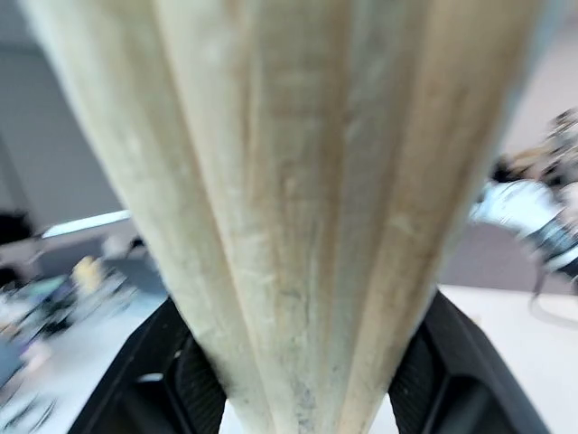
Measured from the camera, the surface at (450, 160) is 38 mm away.
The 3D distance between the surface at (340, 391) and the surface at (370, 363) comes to 12 mm.
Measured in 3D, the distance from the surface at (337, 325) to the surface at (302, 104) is 40 mm.
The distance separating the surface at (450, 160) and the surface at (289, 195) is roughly 23 mm.
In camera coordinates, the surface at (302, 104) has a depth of 34 mm.
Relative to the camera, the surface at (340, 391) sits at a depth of 66 mm.
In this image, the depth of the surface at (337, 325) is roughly 54 mm.
